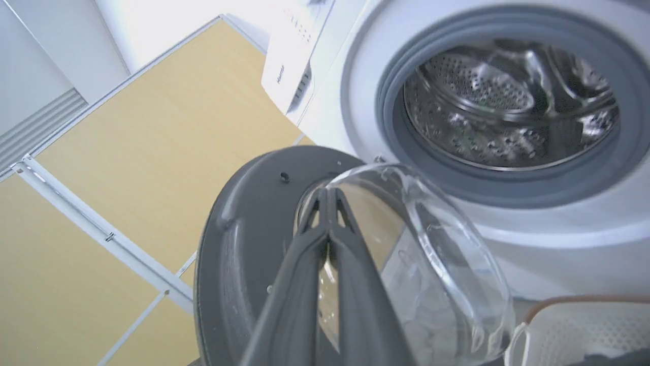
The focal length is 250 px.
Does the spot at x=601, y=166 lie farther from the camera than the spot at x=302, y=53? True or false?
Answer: false
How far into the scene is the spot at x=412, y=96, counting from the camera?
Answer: 43.0 cm
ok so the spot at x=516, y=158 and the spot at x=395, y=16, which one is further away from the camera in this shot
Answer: the spot at x=516, y=158
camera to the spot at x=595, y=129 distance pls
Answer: 30.8 cm
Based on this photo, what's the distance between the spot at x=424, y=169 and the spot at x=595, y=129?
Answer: 24.5 cm
